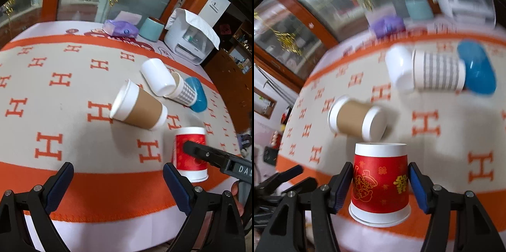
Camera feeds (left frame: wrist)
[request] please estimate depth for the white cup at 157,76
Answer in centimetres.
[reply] 25.7 centimetres
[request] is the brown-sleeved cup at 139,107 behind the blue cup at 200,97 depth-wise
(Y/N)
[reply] N
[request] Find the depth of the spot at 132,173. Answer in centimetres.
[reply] 18.2 centimetres
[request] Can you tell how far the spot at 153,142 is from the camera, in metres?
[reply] 0.224 metres
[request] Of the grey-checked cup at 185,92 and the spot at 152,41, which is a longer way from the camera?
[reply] the spot at 152,41
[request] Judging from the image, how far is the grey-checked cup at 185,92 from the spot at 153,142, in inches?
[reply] 6.1 inches
